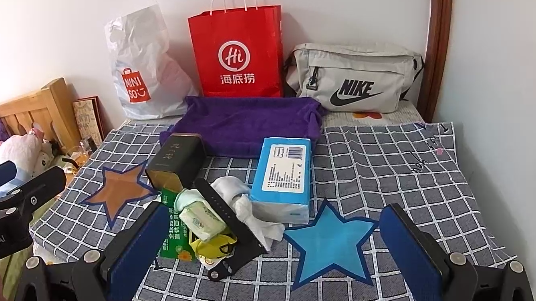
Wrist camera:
How far is the blue tissue pack @ (x=280, y=195) located from the blue star @ (x=331, y=242) (metres)?
=> The actual distance between the blue tissue pack @ (x=280, y=195) and the blue star @ (x=331, y=242) is close to 0.107 m.
check: width of the blue tissue pack @ (x=280, y=195) < 0.17 m? Answer yes or no.
=> yes
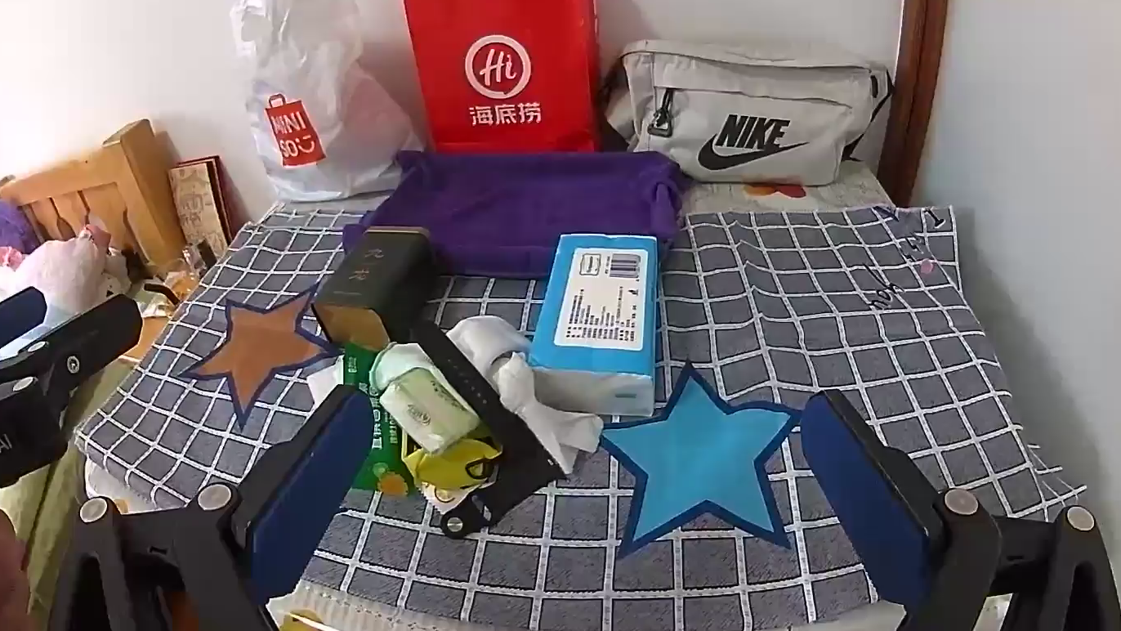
How far is the blue tissue pack @ (x=593, y=344) located from the red paper bag @ (x=506, y=60) (metres)?
=> The actual distance between the blue tissue pack @ (x=593, y=344) and the red paper bag @ (x=506, y=60) is close to 0.395 m.
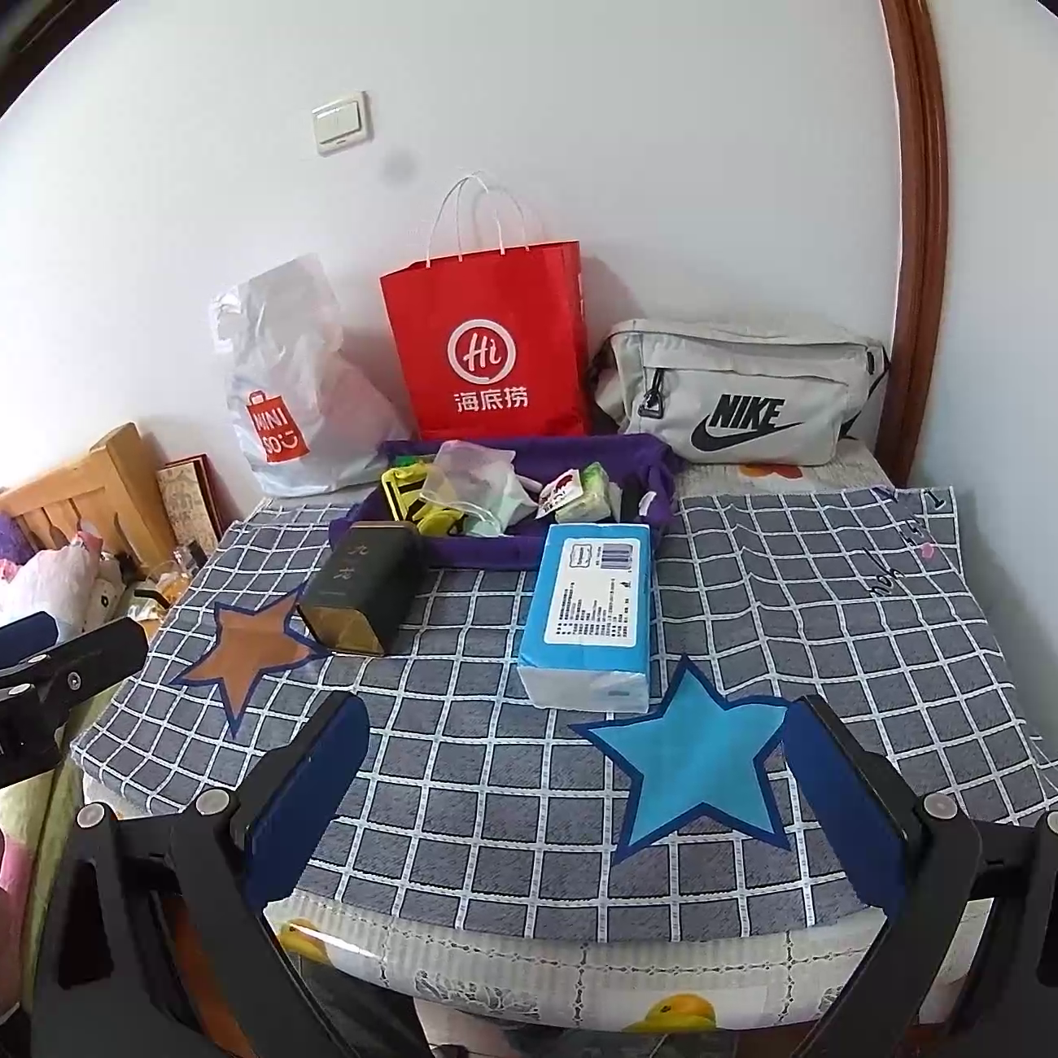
How far is the grey Nike waist bag @ (x=722, y=391) located from the blue tissue pack @ (x=582, y=655) (metres)?
=> The actual distance between the grey Nike waist bag @ (x=722, y=391) and the blue tissue pack @ (x=582, y=655) is close to 0.384 m.
